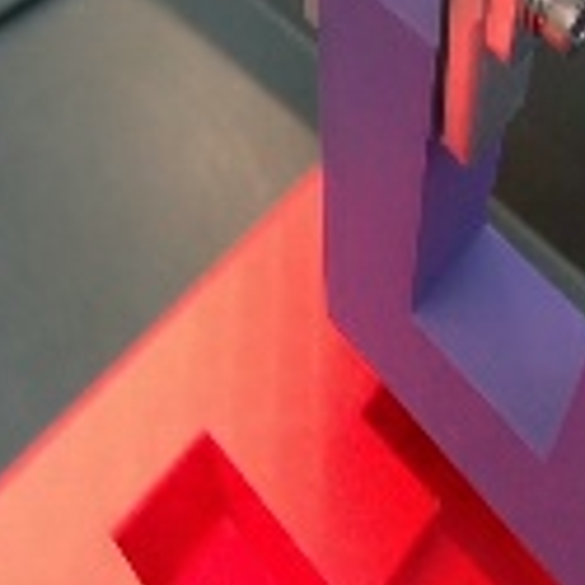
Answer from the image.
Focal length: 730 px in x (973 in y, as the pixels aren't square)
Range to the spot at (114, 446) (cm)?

22.3

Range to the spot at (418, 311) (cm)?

17.6

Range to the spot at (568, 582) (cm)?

17.2

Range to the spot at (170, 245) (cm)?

32.5

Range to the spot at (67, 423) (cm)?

22.8

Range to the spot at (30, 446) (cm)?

28.6

